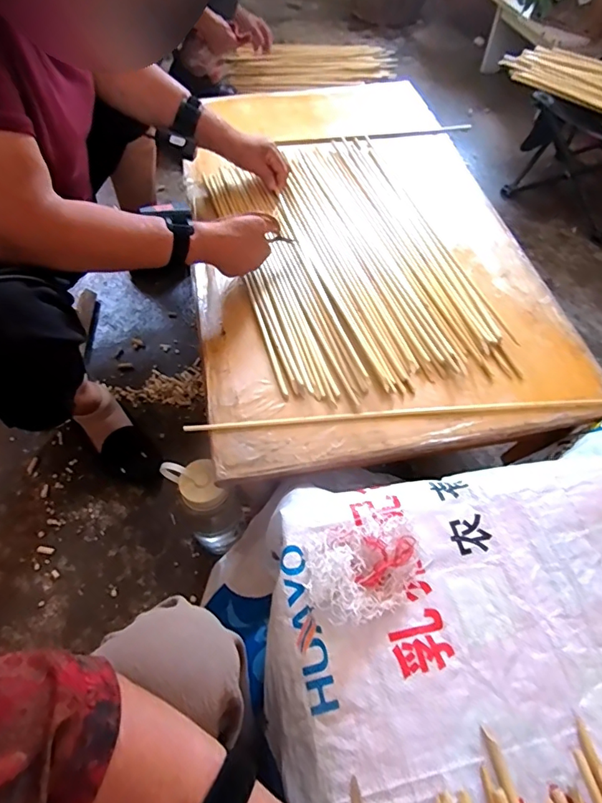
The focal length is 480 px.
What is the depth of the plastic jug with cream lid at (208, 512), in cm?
70.9
